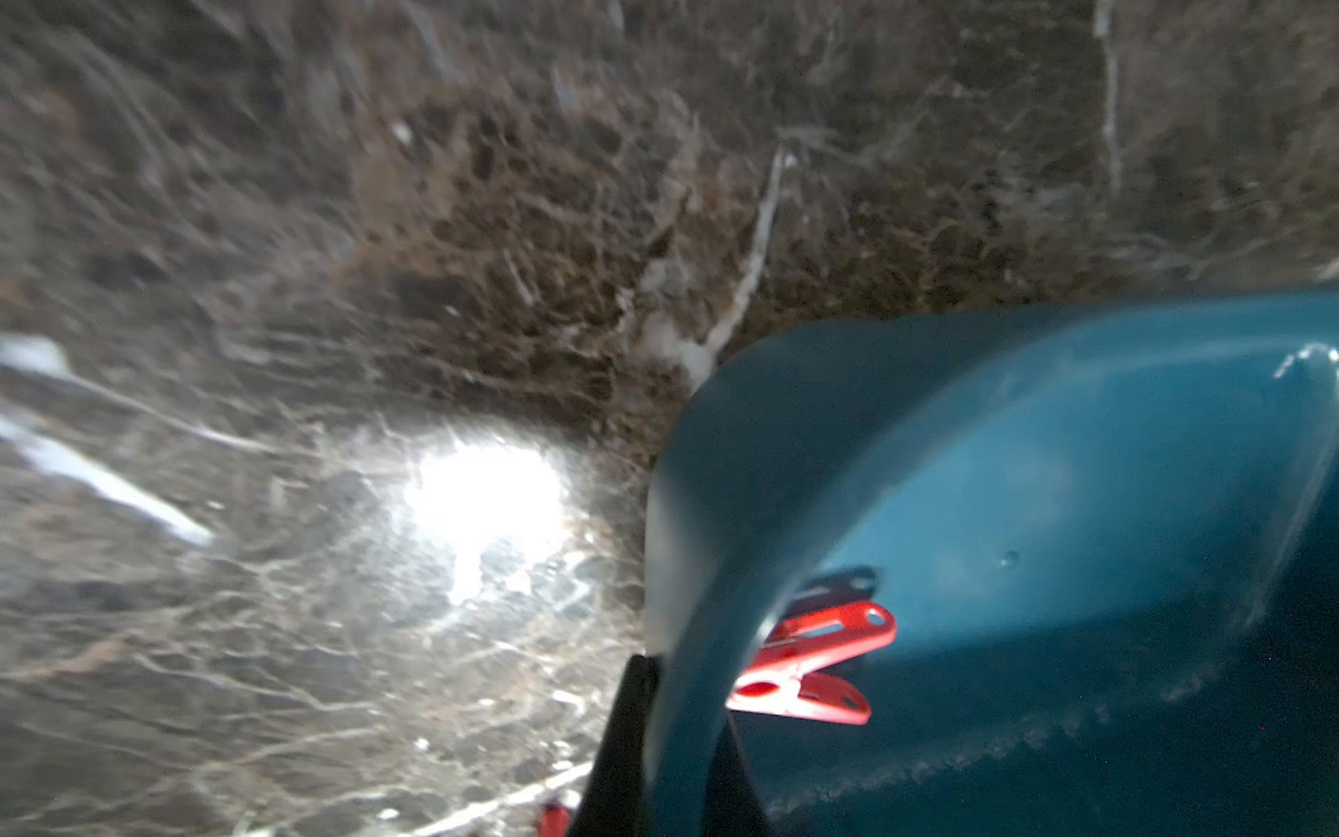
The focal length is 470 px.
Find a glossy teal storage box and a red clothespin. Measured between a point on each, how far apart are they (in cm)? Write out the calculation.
Glossy teal storage box: at (1067, 472), depth ≈ 13.5 cm
Red clothespin: at (778, 687), depth ≈ 12.1 cm
Difference across the image ≈ 10.0 cm
Depth difference = 13.5 - 12.1 = 1.4 cm
Distance = √(difference across the image² + depth difference²) = √(10.0² + 1.4²) = 10.1 cm
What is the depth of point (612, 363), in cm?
10.9
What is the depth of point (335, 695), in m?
0.125
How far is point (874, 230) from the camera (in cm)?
11.4
